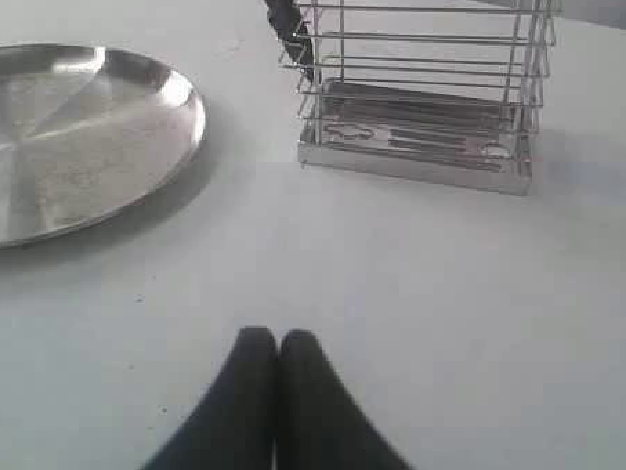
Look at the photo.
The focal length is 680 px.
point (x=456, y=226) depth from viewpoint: 409 millimetres
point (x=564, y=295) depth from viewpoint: 365 millimetres
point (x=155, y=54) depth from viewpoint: 597 millimetres
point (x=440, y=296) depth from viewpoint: 360 millimetres
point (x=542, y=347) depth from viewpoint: 335 millimetres
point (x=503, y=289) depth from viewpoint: 366 millimetres
